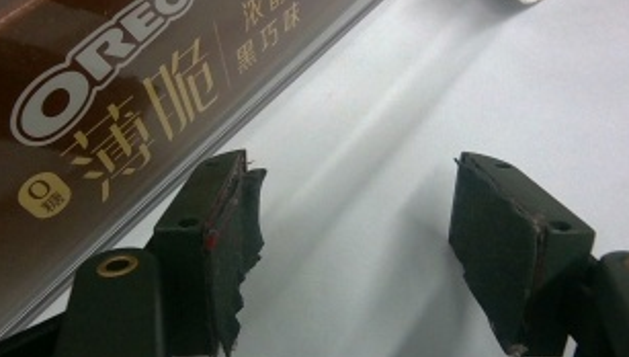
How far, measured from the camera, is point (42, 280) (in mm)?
95

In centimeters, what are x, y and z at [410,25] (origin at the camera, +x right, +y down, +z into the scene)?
(3.3, -5.2, 15.1)

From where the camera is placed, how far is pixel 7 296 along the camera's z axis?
0.090m

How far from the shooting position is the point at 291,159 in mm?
125

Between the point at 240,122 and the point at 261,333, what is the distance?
0.058 m

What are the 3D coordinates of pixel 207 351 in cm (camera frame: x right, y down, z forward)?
(-1.7, 2.7, 7.0)

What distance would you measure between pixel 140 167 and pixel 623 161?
128mm

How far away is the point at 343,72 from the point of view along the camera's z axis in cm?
14.1

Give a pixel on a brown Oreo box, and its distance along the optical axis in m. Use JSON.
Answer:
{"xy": [42, 99], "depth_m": 0.073}

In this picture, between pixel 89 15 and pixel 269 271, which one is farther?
pixel 269 271

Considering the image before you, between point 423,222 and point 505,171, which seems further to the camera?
point 423,222

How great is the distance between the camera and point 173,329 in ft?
0.229

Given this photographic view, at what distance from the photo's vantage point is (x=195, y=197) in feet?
0.247

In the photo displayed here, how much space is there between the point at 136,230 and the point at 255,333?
0.121 feet

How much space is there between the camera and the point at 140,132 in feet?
0.312

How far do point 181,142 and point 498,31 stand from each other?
11.1 centimetres

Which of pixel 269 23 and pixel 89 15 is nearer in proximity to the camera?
pixel 89 15

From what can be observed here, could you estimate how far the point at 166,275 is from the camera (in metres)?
0.068
